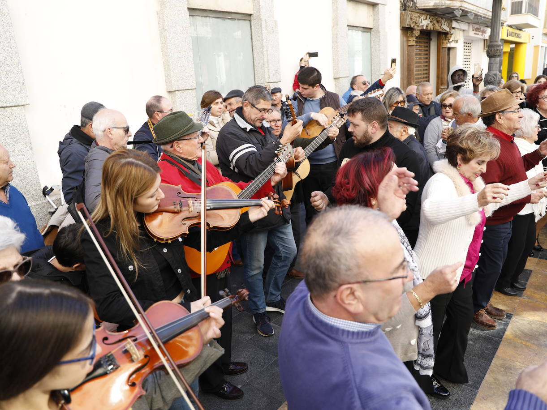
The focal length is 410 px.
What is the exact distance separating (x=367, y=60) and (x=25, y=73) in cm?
831

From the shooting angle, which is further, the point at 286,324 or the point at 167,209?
the point at 167,209

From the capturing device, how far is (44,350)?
1.07 metres

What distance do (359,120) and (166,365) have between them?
7.64 ft

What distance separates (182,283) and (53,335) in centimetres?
114

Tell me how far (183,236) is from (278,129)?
2.18 m

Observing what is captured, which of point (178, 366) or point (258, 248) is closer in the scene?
point (178, 366)

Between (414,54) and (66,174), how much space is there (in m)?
11.1

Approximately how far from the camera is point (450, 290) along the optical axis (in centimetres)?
169

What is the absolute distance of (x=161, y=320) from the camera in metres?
1.68

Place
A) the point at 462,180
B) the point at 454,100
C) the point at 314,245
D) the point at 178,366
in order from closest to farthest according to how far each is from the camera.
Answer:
1. the point at 314,245
2. the point at 178,366
3. the point at 462,180
4. the point at 454,100

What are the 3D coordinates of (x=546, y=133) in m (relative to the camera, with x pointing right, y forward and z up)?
(3.28, 4.81, 0.86)

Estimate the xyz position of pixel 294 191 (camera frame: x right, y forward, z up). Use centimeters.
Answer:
(22, 438, 14)

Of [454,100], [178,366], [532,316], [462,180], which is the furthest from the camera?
[454,100]

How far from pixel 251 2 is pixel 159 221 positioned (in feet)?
18.6

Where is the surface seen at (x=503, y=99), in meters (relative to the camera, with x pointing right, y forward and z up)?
(1.92, 3.36, 0.89)

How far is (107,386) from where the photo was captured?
135 centimetres

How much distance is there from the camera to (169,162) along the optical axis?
2.68 meters

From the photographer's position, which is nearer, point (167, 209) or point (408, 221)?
point (167, 209)

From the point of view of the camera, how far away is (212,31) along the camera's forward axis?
6.23 m

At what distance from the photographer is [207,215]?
2494 millimetres

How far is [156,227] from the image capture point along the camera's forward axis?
6.99 ft

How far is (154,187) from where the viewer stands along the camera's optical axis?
204 centimetres
